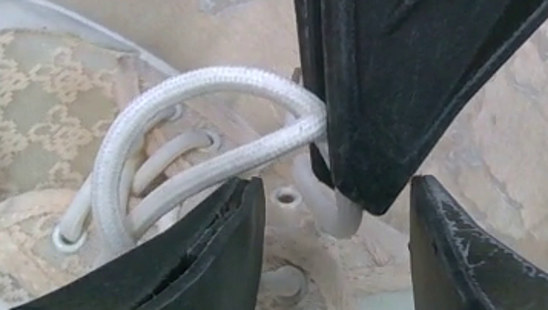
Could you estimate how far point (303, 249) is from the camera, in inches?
10.0 inches
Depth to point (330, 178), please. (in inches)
5.2 inches
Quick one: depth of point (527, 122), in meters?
0.312 meters
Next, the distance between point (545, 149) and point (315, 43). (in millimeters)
220 millimeters
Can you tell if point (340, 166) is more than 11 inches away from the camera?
No
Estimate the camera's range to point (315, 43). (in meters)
0.128 meters
